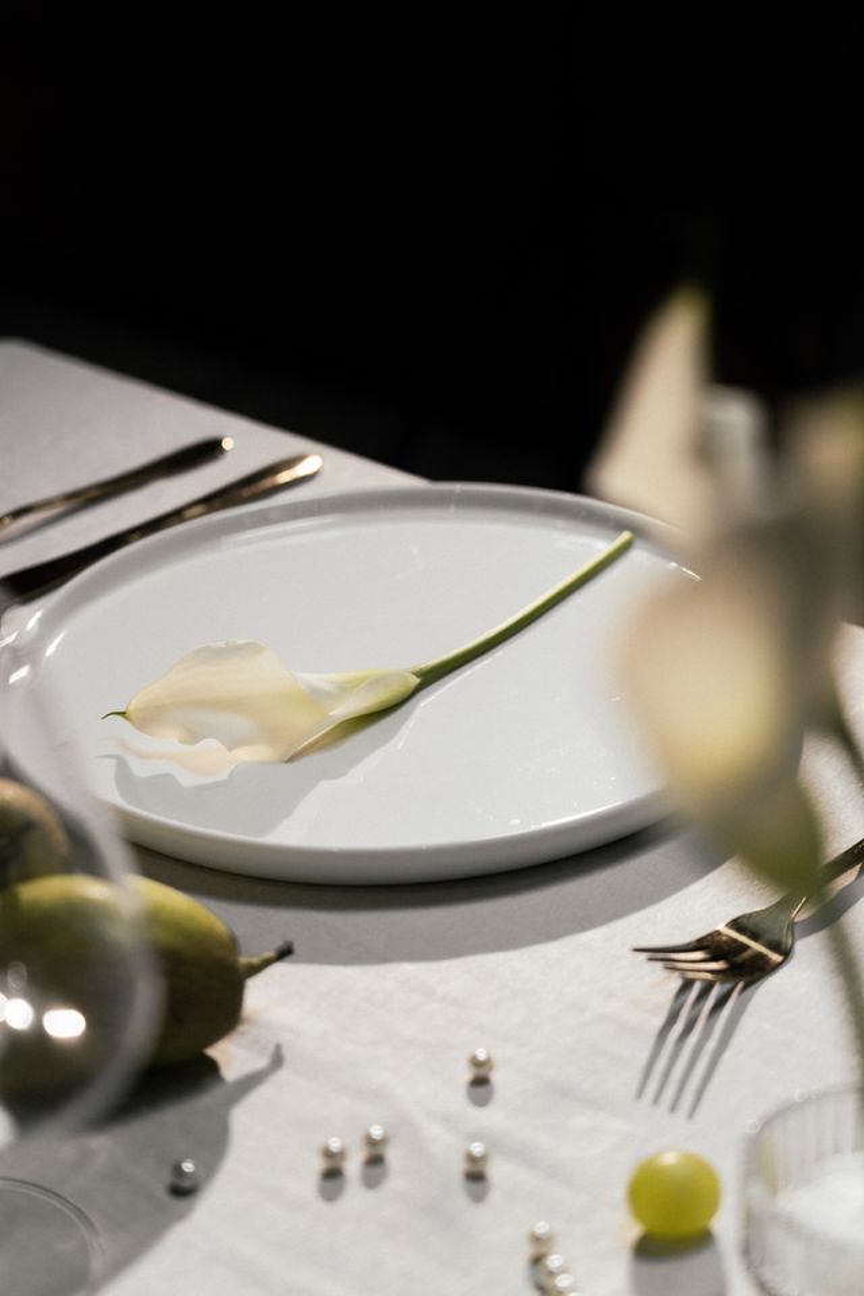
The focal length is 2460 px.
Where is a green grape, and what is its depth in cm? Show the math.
Position in the image: (674, 1195)
Edges: (632, 1176), (714, 1212)
Apparent span = √((714 − 632)² + (1212 − 1176)²) = 90 px
True span ≈ 2.1 cm
Distance = focal length × true span ÷ apparent span = 2460 × 2.1 ÷ 90 = 57.4 cm
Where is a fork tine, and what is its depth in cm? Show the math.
Position in the image: (670, 948)
Edges: (633, 951), (704, 945)
Apparent span = √((704 − 633)² + (951 − 945)²) = 71 px
True span ≈ 1.9 cm
Distance = focal length × true span ÷ apparent span = 2460 × 1.9 ÷ 71 = 65.8 cm
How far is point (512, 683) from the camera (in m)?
0.80
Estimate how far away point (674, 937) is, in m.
0.68
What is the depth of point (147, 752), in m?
0.75
